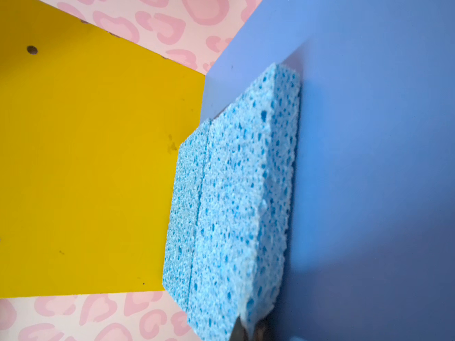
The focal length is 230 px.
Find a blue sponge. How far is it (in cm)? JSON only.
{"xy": [237, 267], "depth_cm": 9.5}
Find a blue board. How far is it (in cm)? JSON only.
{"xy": [430, 304], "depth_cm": 5.2}
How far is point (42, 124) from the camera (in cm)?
17.0
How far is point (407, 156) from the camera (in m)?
0.061
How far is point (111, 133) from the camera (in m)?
0.192
